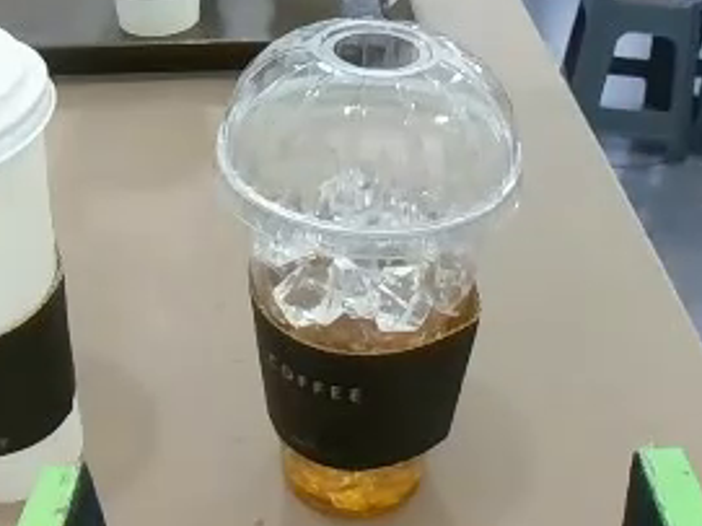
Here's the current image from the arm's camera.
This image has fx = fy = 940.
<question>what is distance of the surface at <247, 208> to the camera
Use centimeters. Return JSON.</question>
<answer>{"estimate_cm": 25}</answer>
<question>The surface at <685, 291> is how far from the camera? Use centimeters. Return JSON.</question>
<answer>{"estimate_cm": 178}</answer>
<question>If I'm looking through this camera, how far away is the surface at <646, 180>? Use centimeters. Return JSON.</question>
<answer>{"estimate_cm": 212}</answer>
